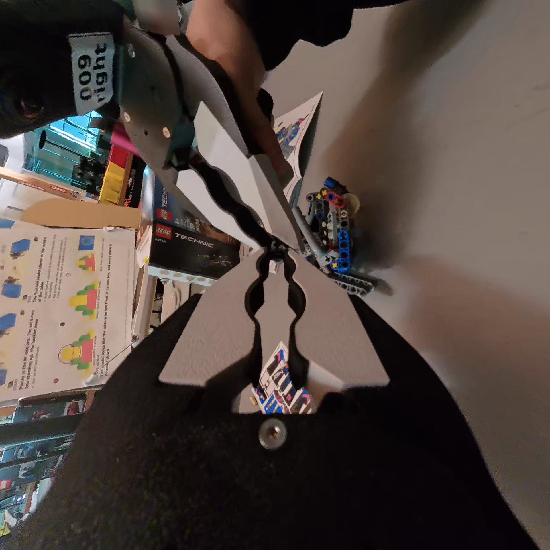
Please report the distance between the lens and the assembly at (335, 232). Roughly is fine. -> 20 cm
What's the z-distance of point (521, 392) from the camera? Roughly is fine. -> 14 cm
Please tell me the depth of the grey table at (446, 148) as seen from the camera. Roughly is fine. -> 19 cm
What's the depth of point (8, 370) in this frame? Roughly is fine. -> 34 cm
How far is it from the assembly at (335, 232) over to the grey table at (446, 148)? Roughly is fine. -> 11 cm
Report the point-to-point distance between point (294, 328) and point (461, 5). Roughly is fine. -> 33 cm
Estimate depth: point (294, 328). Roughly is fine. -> 8 cm
